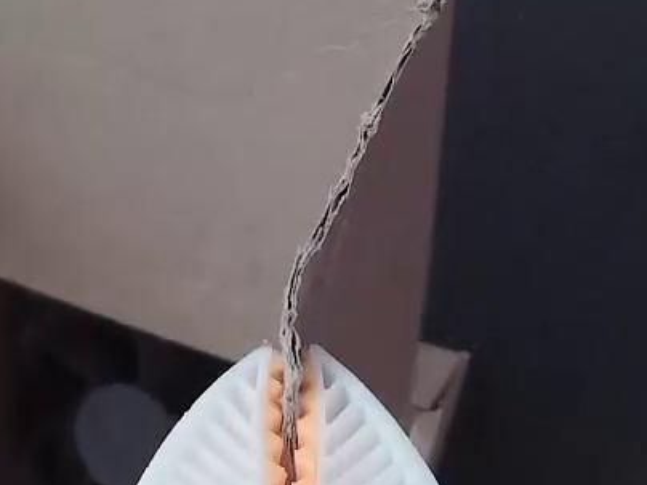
The estimated depth of the point at (543, 442) from the camera is twenty-nine centimetres.
In this image, the depth of the point at (52, 461) is roughly thirty centimetres.
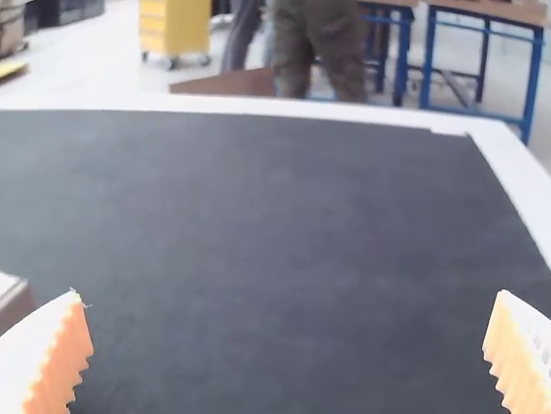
The estimated depth of the point at (113, 3) from the camera is eight hundred four centimetres.
In this image, the depth of the point at (8, 56) is roughly six hundred twenty centimetres.
